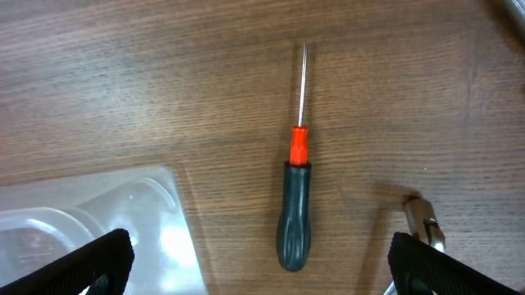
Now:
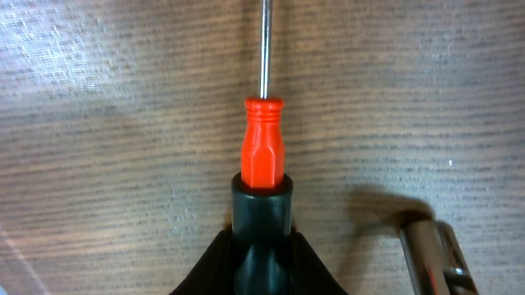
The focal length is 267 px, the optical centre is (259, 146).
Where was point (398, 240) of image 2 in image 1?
[403, 213]
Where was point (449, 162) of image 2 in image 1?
[425, 168]
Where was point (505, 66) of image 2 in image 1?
[444, 123]
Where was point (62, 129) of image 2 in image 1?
[238, 148]
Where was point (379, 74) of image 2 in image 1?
[385, 126]
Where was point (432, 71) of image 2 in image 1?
[410, 124]
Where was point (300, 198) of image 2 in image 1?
[348, 186]
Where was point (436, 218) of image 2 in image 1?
[423, 198]
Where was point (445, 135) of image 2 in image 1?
[420, 154]
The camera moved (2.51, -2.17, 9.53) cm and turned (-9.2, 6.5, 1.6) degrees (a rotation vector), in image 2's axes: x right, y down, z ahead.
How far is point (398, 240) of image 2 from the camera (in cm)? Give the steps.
In image 1: (403, 213)
Lens distortion: small
With the camera's turn undone = (403, 213) rotated by (9.2, -6.5, -1.6) degrees = (364, 163)
Parallax in y = 163 - 240 = -77 px
Pixels from centre = 163 - 146 = 17 px
Depth = (focal length * move down - pixels from centre * move ahead) / parallax = (267 * (-2.17) - 17 * 9.53) / (-77) = (-579.39 - 162.01) / (-77) = -741.4 / (-77) = 9.6 cm
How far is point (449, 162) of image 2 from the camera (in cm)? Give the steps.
In image 1: (425, 168)
Lens distortion: small
With the camera's turn undone = (425, 168) rotated by (9.2, -6.5, -1.6) degrees = (386, 121)
Parallax in x = 386 - 449 = -63 px
Pixels from centre = 386 - 259 = 127 px
Depth = (focal length * move right - pixels from centre * move ahead) / parallax = (267 * 2.51 - 127 * 9.53) / (-63) = (670.17 - 1210.31) / (-63) = -540.14 / (-63) = 8.6 cm
